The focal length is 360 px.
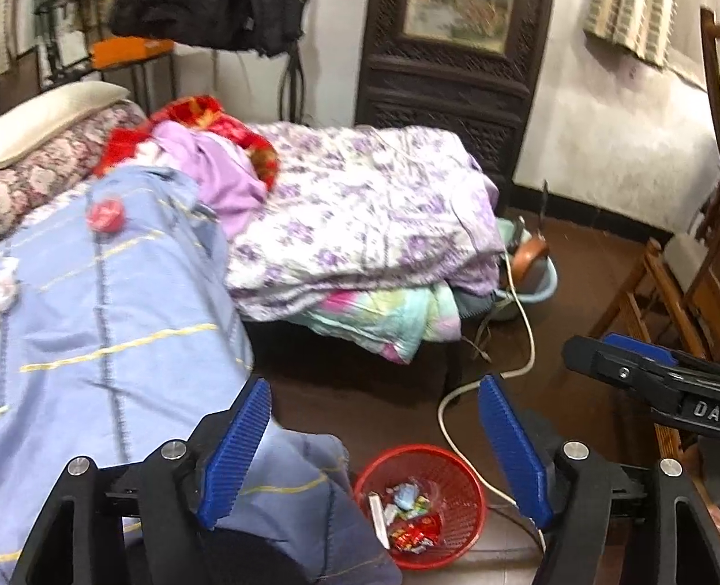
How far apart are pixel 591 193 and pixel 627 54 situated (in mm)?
697

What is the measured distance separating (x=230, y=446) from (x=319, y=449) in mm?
232

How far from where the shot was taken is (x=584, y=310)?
1.046 metres

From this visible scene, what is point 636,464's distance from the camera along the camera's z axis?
639 millimetres

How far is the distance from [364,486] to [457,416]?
13.37 inches

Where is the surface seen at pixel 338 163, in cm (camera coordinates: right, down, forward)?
(-5.8, -34.4, 90.8)

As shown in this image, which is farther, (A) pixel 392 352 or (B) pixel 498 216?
(B) pixel 498 216

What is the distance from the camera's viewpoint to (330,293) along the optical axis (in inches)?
23.13

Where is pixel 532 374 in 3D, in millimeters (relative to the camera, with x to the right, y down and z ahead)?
(460, 221, 855)

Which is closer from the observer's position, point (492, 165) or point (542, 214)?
point (542, 214)

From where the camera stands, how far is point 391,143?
0.912 m

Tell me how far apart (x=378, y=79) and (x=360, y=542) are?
1.215 m

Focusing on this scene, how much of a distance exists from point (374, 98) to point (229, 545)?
122.3 cm

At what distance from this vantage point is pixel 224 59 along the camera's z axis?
3.827ft

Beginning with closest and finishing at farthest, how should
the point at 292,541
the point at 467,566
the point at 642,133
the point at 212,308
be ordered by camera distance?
the point at 292,541
the point at 212,308
the point at 467,566
the point at 642,133

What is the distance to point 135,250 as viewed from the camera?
1.098 ft

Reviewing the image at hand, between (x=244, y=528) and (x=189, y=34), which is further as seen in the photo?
(x=189, y=34)

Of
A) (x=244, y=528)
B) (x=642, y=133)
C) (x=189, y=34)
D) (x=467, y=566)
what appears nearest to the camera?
(x=244, y=528)

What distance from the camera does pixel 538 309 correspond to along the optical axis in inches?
40.74

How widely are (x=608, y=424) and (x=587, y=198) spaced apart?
1.108 metres

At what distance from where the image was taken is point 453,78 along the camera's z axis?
3.228ft

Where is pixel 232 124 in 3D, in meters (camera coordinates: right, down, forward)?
(-0.377, -0.484, 0.907)

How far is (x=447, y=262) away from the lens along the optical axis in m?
0.556
